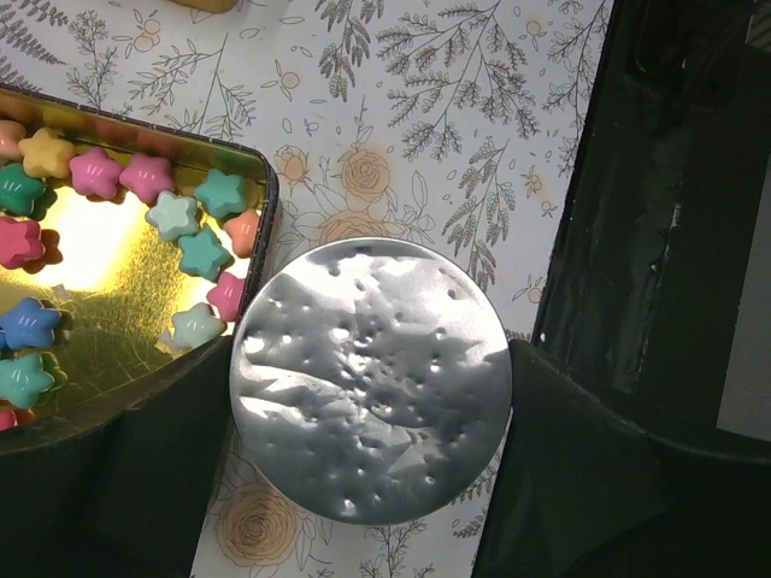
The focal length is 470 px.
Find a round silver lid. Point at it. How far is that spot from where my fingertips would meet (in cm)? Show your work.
Where the fingertips would meet: at (371, 350), depth ≈ 14.9 cm
Round silver lid: at (370, 372), depth ≈ 13.2 cm
Ahead = object depth - fingertip depth = 13.2 - 14.9 = -1.7 cm
Right of the fingertips ≈ 0.0 cm
Down from the fingertips ≈ 0.4 cm
Distance = sqrt(ahead^2 + right^2 + down^2) = sqrt((-1.7)^2 + 0.0^2 + 0.4^2) = 1.7 cm
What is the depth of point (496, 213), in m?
0.264
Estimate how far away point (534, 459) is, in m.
0.124
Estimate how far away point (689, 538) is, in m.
0.064
